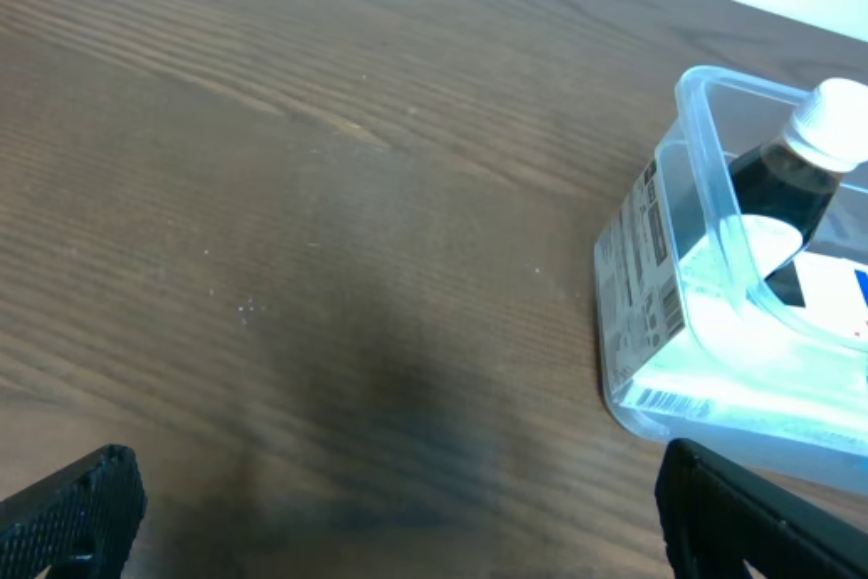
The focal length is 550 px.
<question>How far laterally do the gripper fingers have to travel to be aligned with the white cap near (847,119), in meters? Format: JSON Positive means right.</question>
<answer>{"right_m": 0.162}</answer>
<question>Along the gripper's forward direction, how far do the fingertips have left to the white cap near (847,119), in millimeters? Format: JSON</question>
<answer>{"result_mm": 125}</answer>
